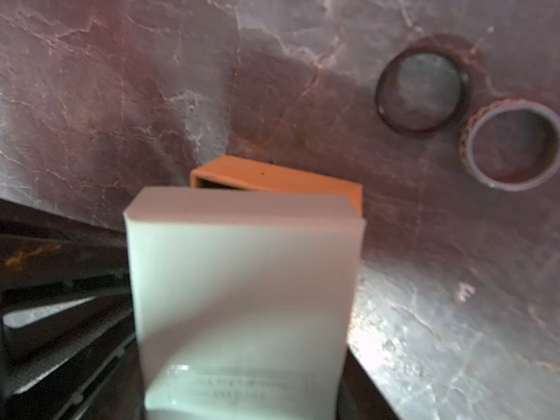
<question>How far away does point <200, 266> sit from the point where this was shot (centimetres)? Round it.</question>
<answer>8 centimetres</answer>
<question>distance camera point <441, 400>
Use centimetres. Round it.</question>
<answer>13 centimetres</answer>
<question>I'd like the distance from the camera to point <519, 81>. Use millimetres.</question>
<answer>98 millimetres</answer>
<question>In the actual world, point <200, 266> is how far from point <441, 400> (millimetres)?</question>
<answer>103 millimetres</answer>
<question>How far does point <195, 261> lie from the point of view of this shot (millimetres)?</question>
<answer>75 millimetres</answer>
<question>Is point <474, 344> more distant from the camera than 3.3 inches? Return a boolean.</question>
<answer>true</answer>
